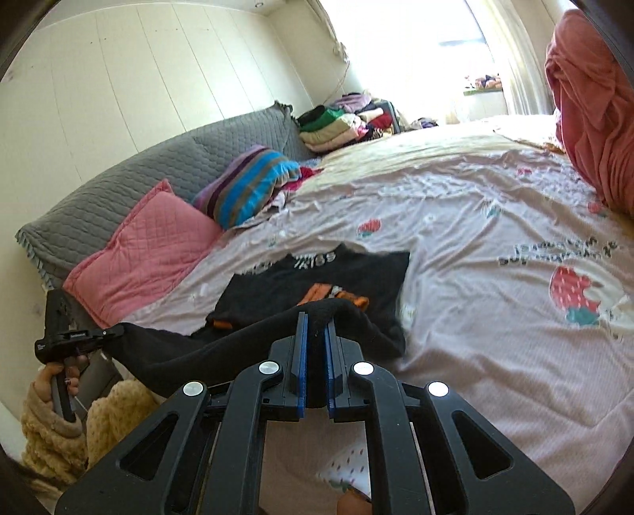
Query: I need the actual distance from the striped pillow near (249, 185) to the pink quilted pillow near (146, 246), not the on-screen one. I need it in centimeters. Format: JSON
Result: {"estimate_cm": 52.8}
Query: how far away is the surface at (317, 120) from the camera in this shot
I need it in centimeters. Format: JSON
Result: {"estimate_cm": 185.4}
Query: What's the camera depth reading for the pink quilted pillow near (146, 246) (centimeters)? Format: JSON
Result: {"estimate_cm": 80.2}
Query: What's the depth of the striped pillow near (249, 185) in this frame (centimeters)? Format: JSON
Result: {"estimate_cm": 104.3}
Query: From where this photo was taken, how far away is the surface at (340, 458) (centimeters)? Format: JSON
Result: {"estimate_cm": 17.1}
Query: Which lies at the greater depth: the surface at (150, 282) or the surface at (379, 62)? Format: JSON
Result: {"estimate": "surface at (379, 62)"}
